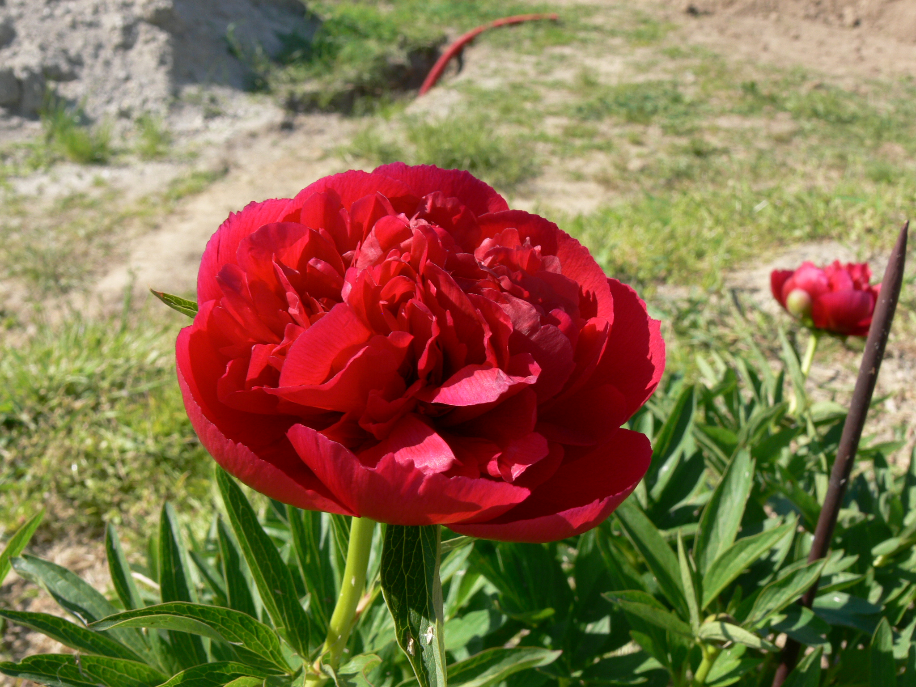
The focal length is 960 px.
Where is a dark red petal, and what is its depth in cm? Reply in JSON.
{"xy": [400, 485], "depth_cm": 25.3}
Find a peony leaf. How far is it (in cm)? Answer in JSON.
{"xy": [207, 627], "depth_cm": 31.0}
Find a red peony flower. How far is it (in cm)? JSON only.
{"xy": [418, 357], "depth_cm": 28.0}
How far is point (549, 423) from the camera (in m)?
0.287
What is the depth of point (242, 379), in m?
0.279
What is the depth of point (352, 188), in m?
0.304
